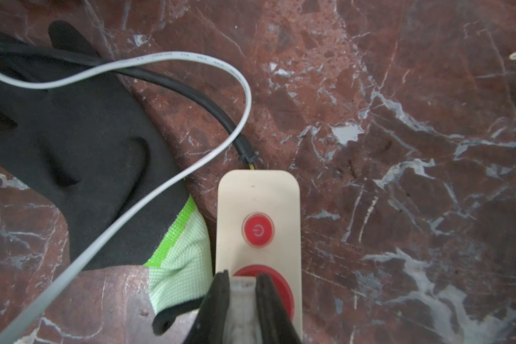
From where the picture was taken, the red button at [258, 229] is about 10.8 cm away.
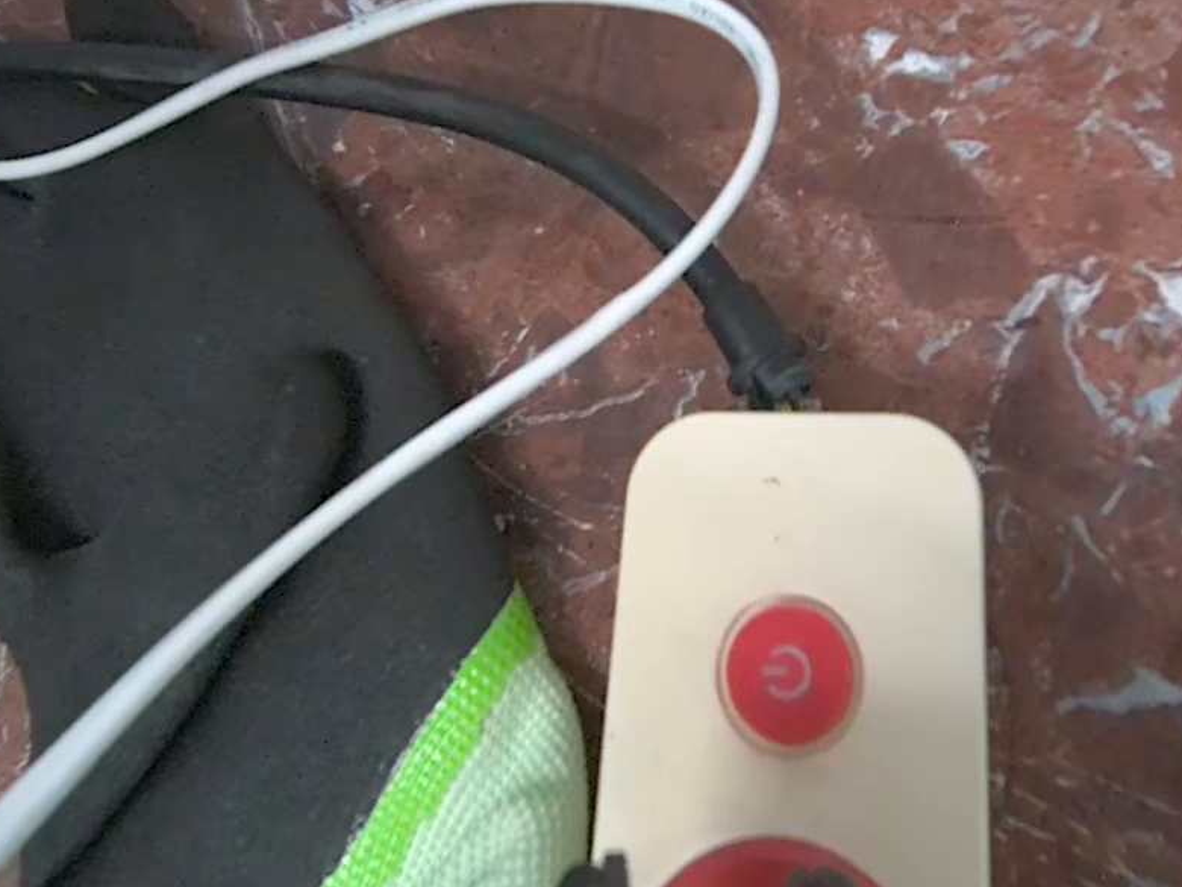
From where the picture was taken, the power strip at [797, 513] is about 12.9 cm away.
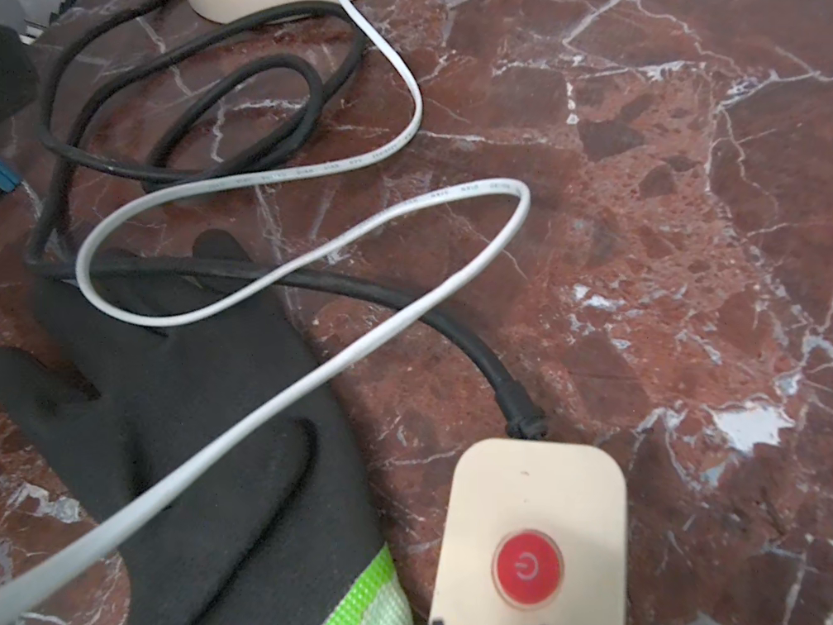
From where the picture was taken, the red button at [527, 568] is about 13.5 cm away.
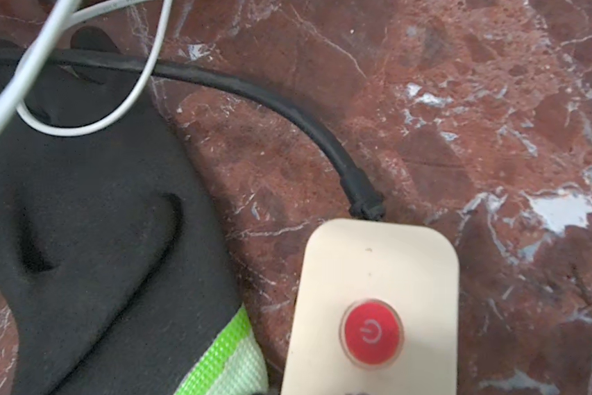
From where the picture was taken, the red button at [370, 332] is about 12.9 cm away.
